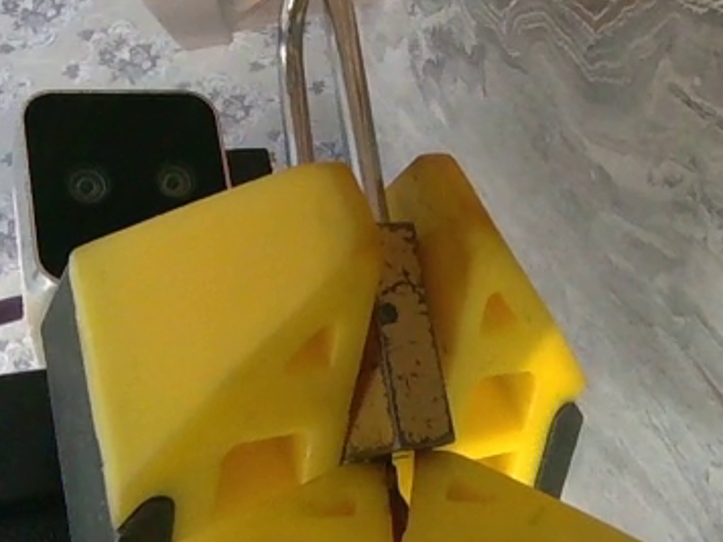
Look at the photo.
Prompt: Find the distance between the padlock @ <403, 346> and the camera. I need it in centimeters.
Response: 9.3 cm from the camera.

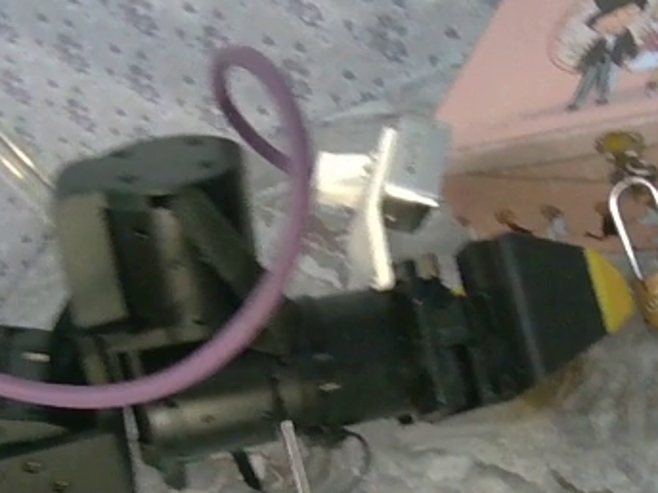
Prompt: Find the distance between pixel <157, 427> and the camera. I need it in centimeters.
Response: 26.4 cm from the camera.

